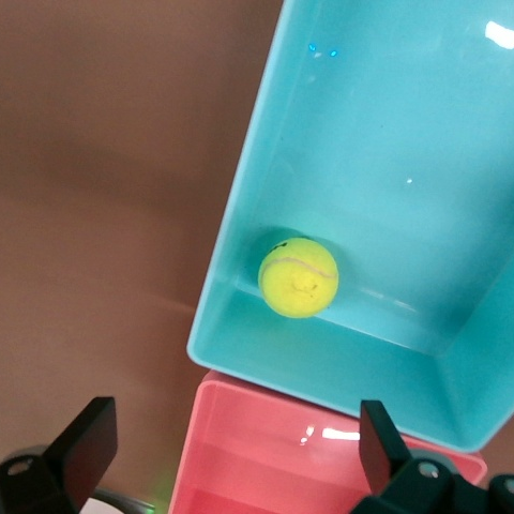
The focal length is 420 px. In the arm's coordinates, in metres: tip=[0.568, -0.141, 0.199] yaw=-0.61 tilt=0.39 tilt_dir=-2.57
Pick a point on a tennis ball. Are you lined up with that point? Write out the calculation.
Tennis ball: pixel (299, 272)
Where the gripper would land: (291, 218)
Gap right in the picture ≈ 0.012 m
Gap up in the picture ≈ -0.022 m
Picture right, in the arm's axes = (cos(yaw), sin(yaw)) = (cos(-0.61), sin(-0.61)) = (0.820, -0.573)
Picture up, in the arm's axes = (-sin(yaw), cos(yaw)) = (0.573, 0.820)
Move = gap right · picture right + gap up · picture up = 0.012 · (0.820, -0.573) + (-0.022) · (0.573, 0.820) = (-0.003, -0.025) m
Goal = tip + move = (0.568, -0.141) + (-0.003, -0.025) = (0.565, -0.166) m
Distance to move = √((-0.003)² + (-0.025)²) = 0.025 m
Lined up (within 0.02 m)? 0.025 ≥ 0.02, so no
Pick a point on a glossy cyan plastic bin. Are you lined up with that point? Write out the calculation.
Glossy cyan plastic bin: pixel (427, 139)
Where the gripper would land: (291, 218)
Gap right in the picture ≈ 0.099 m
Gap up in the picture ≈ 0.067 m
Picture right, in the arm's axes = (cos(yaw), sin(yaw)) = (cos(-0.61), sin(-0.61)) = (0.820, -0.573)
Picture up, in the arm's axes = (-sin(yaw), cos(yaw)) = (0.573, 0.820)
Move = gap right · picture right + gap up · picture up = 0.099 · (0.820, -0.573) + 0.067 · (0.573, 0.820) = (0.120, -0.002) m
Goal = tip + move = (0.568, -0.141) + (0.120, -0.002) = (0.688, -0.143) m
Distance to move = √(0.120² + (-0.002)²) = 0.120 m
Lined up (within 0.02 m)? 0.120 ≥ 0.02, so no
